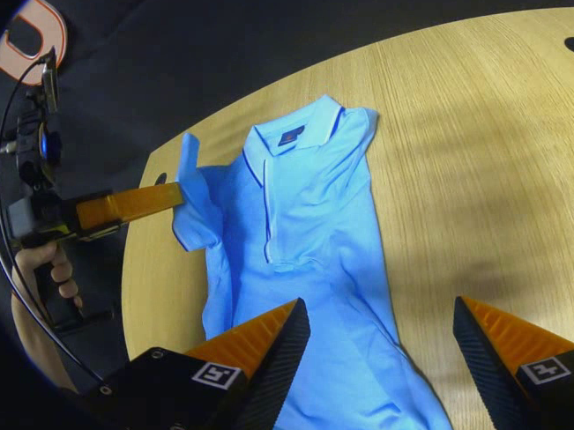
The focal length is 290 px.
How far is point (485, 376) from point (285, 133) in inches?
15.36

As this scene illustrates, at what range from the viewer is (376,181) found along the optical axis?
0.890ft

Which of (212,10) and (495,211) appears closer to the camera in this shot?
(495,211)

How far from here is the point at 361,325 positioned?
22.3 centimetres

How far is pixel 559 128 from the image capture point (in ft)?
0.525

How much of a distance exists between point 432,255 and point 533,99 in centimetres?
22.7

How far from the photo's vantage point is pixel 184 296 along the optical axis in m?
0.398

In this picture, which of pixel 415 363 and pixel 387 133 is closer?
pixel 415 363

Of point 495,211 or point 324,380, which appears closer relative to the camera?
point 495,211

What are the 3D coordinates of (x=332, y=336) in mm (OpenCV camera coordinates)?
(34, 129, 237)

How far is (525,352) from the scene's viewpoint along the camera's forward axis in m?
0.061

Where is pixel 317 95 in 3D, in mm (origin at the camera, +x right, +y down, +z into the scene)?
(38, -205, 390)

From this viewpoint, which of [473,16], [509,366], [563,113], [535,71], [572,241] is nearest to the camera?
[509,366]

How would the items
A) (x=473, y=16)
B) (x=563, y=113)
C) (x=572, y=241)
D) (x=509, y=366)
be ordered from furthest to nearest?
(x=473, y=16) > (x=563, y=113) > (x=572, y=241) > (x=509, y=366)

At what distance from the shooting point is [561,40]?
0.161 metres

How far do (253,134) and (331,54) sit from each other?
0.687 ft

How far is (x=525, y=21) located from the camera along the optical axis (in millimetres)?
204

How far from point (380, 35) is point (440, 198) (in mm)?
345

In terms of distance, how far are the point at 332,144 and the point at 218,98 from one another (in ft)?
1.142

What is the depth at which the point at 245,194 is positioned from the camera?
1.269 ft

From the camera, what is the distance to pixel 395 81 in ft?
1.015

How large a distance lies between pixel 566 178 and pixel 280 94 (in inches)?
17.55

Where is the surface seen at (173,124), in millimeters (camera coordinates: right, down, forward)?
(-282, -221, 589)
